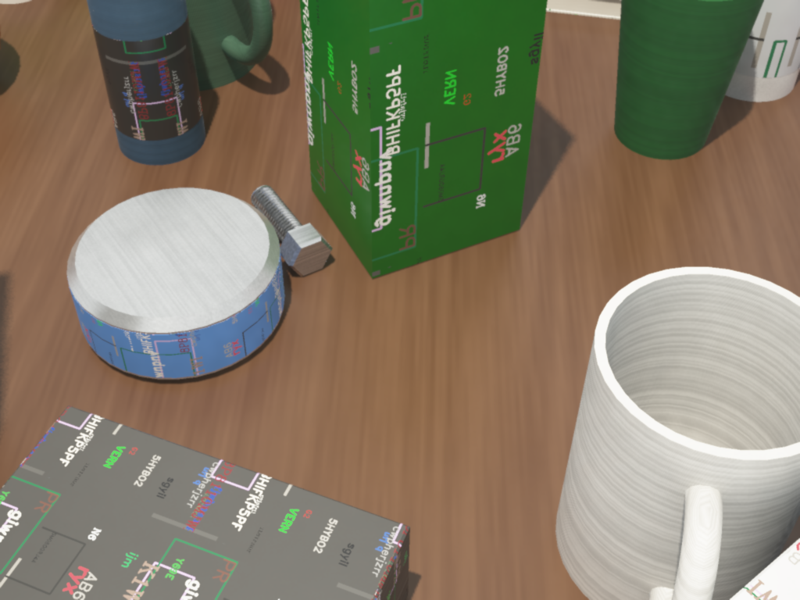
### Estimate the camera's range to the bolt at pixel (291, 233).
17.9 inches

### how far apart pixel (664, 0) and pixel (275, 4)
10.1 inches

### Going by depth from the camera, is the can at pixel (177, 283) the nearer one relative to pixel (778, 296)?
no

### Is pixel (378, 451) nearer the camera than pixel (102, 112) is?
yes

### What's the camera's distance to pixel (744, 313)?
13.1 inches

